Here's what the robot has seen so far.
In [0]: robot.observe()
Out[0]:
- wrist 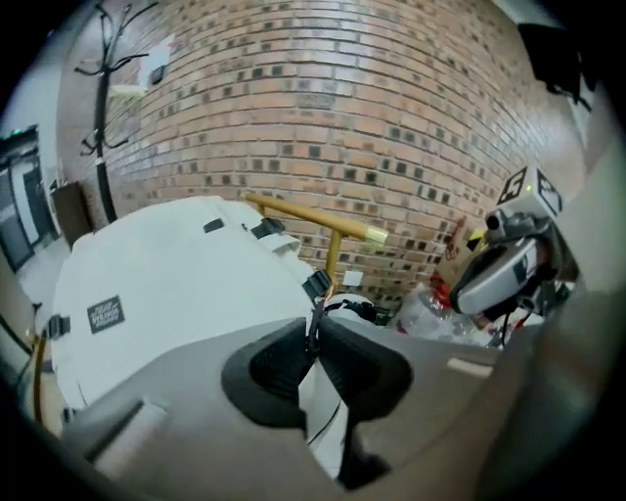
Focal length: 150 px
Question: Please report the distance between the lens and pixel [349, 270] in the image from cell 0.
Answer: 0.719 m

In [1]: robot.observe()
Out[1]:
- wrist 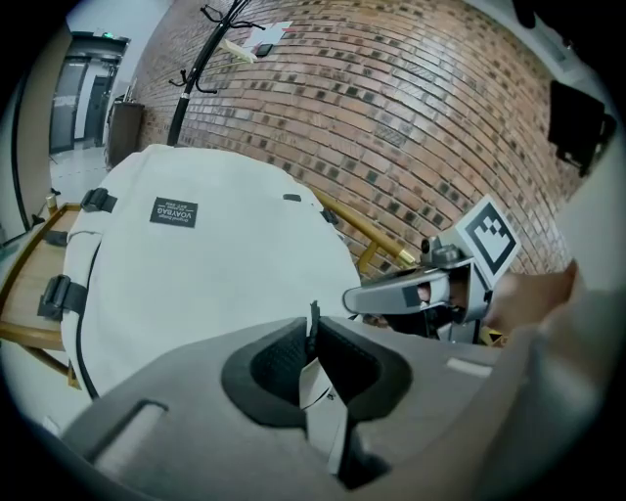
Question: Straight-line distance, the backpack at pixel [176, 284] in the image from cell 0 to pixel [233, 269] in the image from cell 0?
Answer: 0.061 m

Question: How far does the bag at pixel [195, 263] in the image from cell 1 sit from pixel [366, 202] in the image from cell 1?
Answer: 0.607 m

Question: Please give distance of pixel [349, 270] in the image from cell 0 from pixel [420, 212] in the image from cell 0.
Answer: 0.421 m

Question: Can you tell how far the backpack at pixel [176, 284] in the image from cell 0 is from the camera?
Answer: 0.114 m

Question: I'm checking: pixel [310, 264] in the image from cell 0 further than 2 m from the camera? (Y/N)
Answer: N

